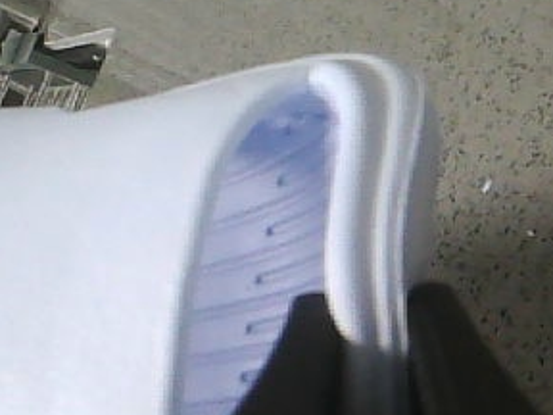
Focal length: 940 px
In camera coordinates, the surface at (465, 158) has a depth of 0.382 m.
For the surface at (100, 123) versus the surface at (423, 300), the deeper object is the surface at (100, 123).
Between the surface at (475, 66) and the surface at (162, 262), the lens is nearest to the surface at (162, 262).
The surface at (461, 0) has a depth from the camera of 0.425 m.
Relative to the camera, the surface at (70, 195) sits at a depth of 0.161 m.
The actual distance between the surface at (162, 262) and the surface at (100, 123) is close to 0.035 m.
